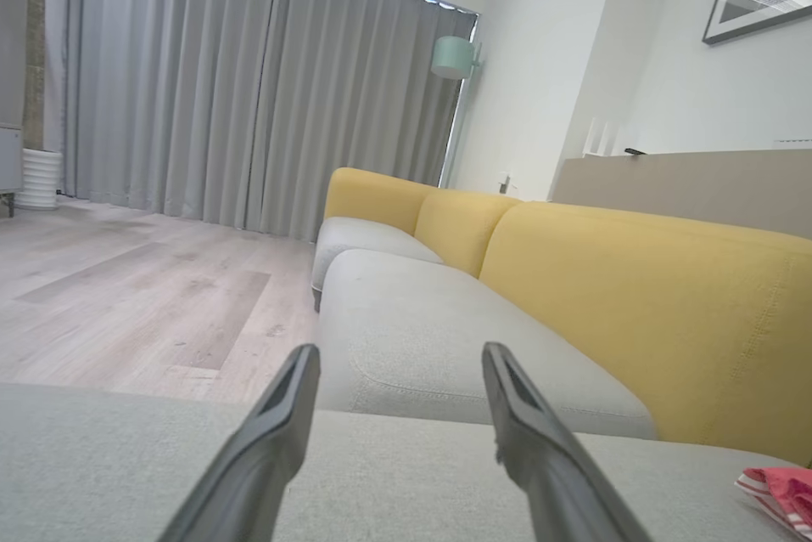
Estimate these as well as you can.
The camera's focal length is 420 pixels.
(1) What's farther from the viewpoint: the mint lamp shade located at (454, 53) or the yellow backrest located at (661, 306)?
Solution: My answer is the mint lamp shade.
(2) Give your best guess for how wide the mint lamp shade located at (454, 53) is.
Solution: I'd estimate 0.295m.
